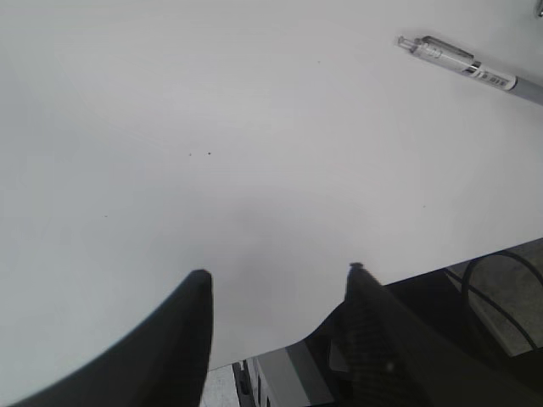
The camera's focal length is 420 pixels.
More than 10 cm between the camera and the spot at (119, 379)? No
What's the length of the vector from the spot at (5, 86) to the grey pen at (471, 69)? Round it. 31 cm
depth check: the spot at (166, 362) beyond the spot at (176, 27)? No
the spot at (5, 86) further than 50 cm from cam No
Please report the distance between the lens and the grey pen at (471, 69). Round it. 30 cm
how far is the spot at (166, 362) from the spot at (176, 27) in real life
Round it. 24 cm
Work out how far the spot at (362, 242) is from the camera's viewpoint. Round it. 31 cm
